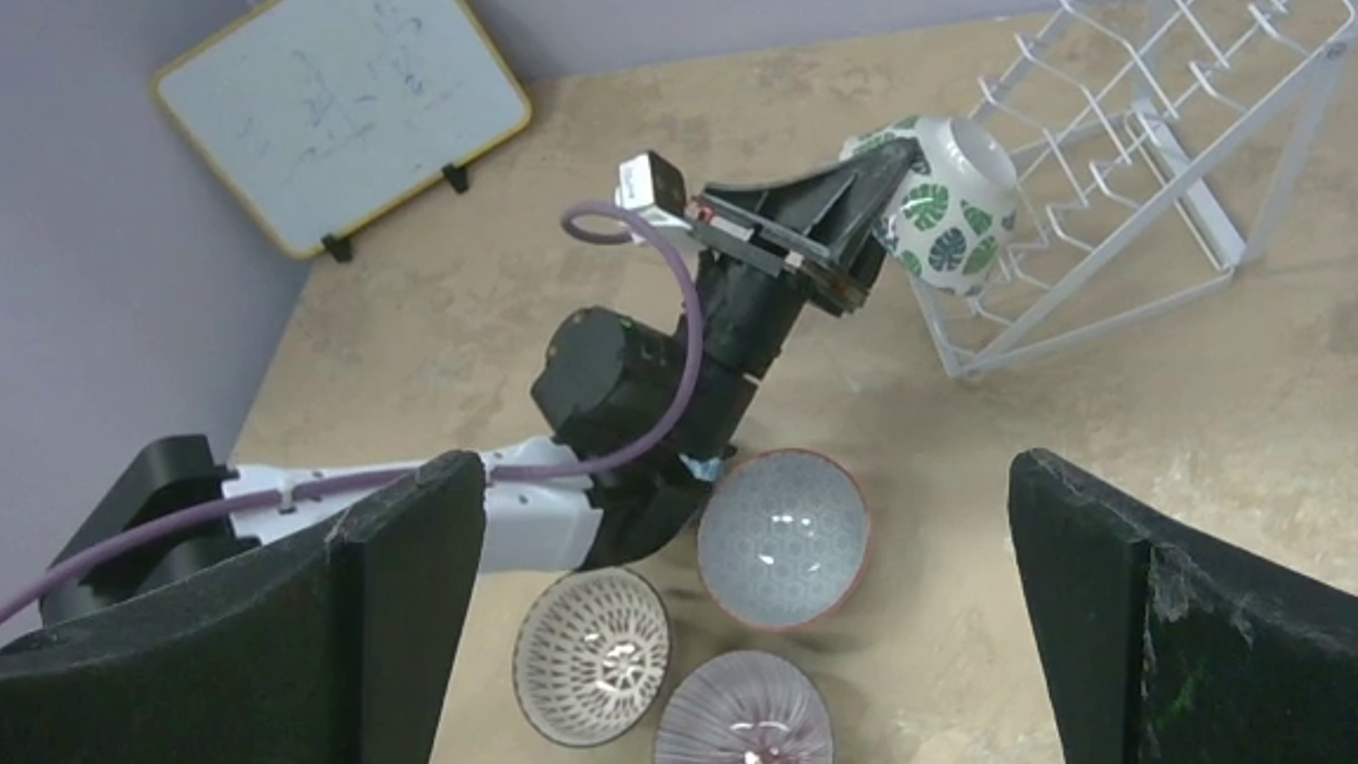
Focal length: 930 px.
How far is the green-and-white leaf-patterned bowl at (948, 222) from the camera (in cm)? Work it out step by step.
Real span ~ 10.3 cm
Edges: (908, 118), (984, 285)
Span in the image = sqrt((984 - 908)**2 + (285 - 118)**2) = 183 px
Distance from the camera = focal length * real span / span in the image = 930 * 10.3 / 183 = 52.3 cm
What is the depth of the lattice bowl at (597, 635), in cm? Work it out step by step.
Real span ~ 10.1 cm
Edges: (515, 657), (668, 657)
Span in the image = 668 - 515 = 153 px
Distance from the camera = focal length * real span / span in the image = 930 * 10.1 / 153 = 61.4 cm
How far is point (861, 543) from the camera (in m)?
0.564
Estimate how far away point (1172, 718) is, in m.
0.089
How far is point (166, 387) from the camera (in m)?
0.866
